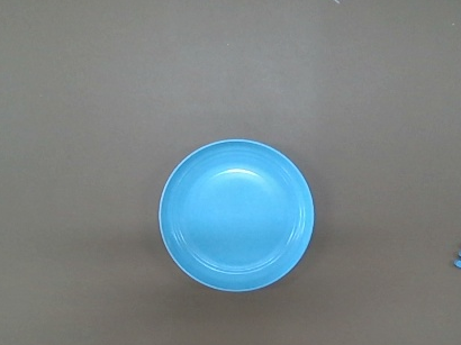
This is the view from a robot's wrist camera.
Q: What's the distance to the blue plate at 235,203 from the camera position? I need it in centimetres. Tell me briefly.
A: Looks like 57.5cm.
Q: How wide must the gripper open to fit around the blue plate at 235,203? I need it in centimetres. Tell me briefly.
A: About 19.6cm.
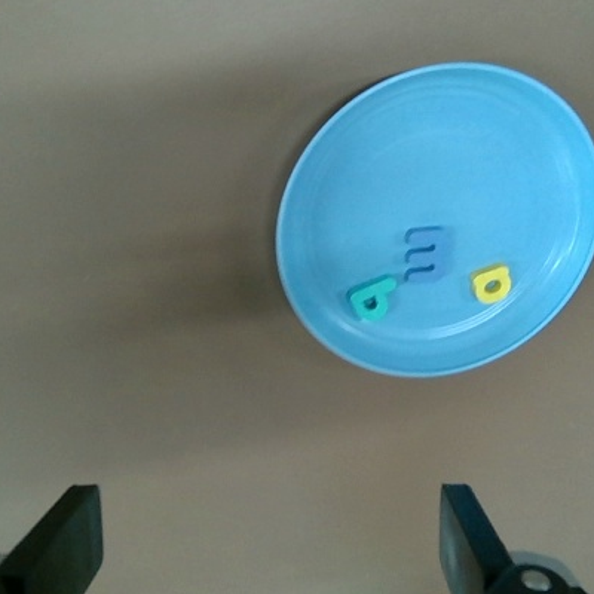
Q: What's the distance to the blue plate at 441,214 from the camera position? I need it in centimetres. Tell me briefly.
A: Looks like 35.5cm.
